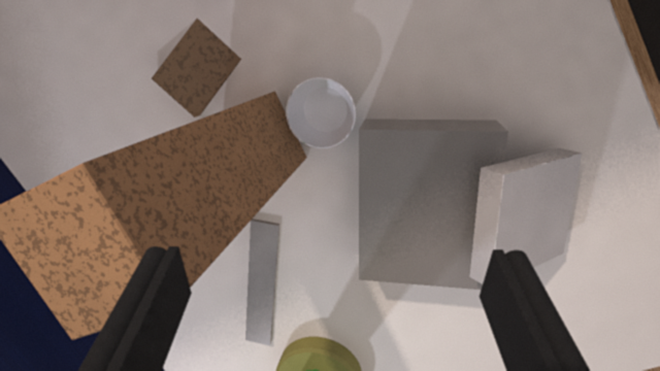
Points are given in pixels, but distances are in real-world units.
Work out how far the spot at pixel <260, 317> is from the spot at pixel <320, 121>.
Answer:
21.6 cm.
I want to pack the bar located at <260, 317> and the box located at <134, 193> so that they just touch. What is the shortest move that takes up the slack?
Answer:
4.0 cm.
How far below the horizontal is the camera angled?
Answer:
68 degrees.
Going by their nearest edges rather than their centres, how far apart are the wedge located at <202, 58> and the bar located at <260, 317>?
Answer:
10.6 cm.
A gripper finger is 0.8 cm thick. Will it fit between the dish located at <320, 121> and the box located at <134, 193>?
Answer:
Nope.
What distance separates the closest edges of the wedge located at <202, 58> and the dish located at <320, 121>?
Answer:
5.8 cm.
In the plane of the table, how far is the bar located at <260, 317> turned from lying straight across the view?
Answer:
84 degrees.
